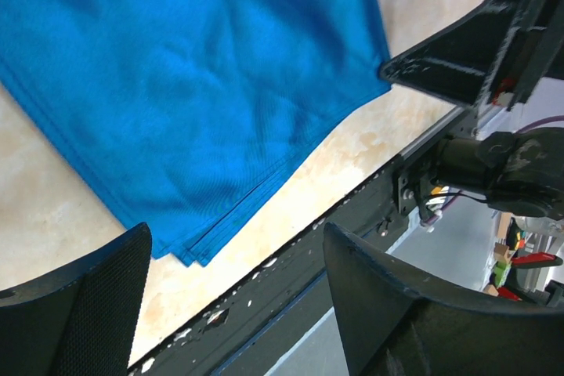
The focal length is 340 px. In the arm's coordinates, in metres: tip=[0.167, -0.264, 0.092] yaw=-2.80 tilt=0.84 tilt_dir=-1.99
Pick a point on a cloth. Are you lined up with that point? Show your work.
Cloth: pixel (184, 94)
Spot straight below the gripper: (158, 188)
Offset right in the picture ≈ 0.020 m
Offset up in the picture ≈ 0.057 m
Picture right, in the arm's axes = (cos(yaw), sin(yaw)) = (cos(-2.80), sin(-2.80)) = (-0.942, -0.335)
Picture up, in the arm's axes = (-sin(yaw), cos(yaw)) = (0.335, -0.942)
Move = offset right * picture right + offset up * picture up = 0.020 * (-0.942, -0.335) + 0.057 * (0.335, -0.942) = (0.000, -0.060) m
Target = tip + move = (0.167, -0.264) + (0.000, -0.060) = (0.167, -0.324) m
Distance to move = sqrt(0.000^2 + (-0.060)^2) = 0.060 m
Lined up (within 0.02 m)? 0.060 >= 0.02, so no
